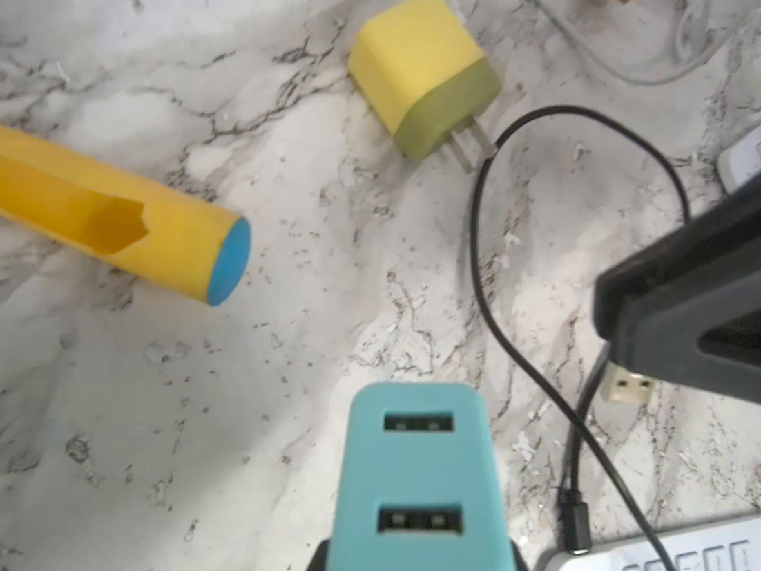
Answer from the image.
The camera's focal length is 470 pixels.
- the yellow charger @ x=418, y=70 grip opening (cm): 4.5
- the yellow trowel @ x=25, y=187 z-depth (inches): 4.7
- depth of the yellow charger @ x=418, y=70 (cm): 16.6
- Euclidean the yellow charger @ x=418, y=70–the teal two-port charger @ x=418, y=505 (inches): 5.6
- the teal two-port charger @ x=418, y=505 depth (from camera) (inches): 2.8
